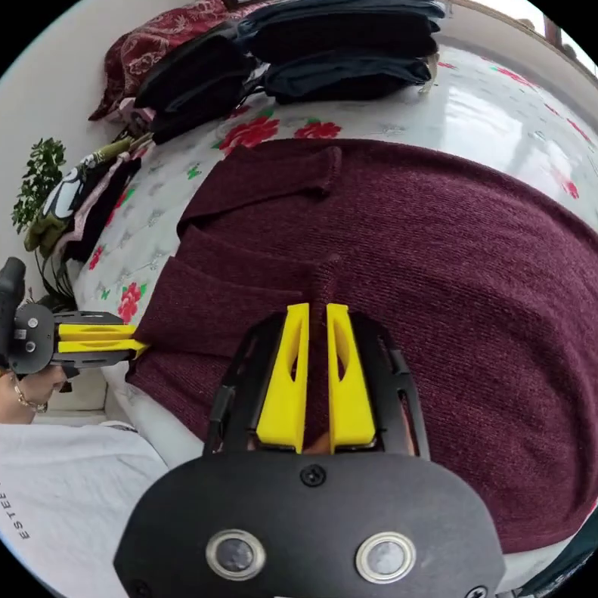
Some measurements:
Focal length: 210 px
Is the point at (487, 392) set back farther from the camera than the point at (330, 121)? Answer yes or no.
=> no
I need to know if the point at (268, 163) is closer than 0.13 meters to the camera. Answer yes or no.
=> no
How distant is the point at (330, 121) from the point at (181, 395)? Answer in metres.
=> 0.501
